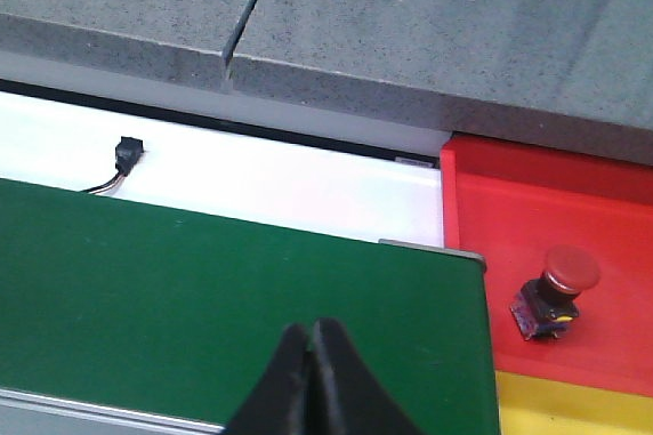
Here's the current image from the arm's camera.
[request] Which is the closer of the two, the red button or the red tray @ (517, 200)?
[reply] the red button
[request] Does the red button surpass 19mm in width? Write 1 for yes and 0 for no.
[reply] 1
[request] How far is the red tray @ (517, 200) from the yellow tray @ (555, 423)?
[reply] approximately 226mm
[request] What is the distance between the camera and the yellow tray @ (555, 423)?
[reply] approximately 397mm
